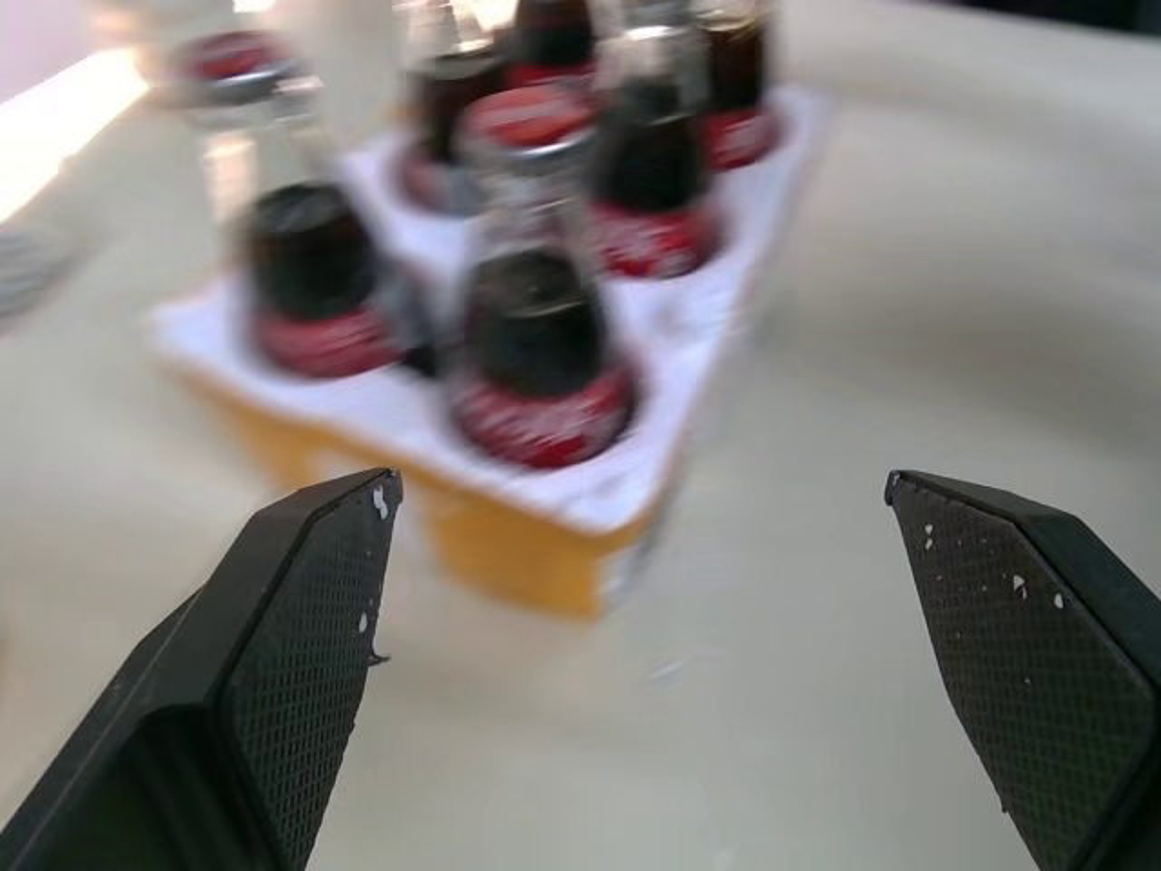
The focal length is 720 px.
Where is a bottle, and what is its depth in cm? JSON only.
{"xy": [541, 385], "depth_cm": 19.9}
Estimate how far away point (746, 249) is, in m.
0.263
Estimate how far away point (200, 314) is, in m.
0.237
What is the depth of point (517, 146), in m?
0.159
